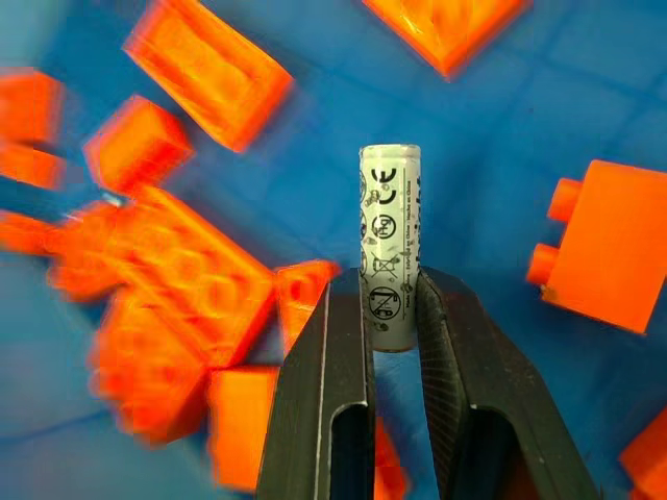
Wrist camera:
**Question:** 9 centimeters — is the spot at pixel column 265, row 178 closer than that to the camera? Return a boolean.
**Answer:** False

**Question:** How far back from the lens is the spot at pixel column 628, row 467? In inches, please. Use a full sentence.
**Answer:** The distance from the camera to the spot at pixel column 628, row 467 is 3.4 inches.

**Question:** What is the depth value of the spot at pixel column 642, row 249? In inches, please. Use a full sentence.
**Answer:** In camera coordinates, the spot at pixel column 642, row 249 has a depth of 3.3 inches.

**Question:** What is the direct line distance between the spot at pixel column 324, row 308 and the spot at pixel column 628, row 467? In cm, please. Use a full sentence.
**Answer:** The 3D distance between the spot at pixel column 324, row 308 and the spot at pixel column 628, row 467 comes to 7.4 centimeters.

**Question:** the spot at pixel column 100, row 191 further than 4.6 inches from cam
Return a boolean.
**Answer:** True

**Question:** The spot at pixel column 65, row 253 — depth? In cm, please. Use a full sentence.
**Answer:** Looking through the camera, the spot at pixel column 65, row 253 is about 15.8 centimeters away.

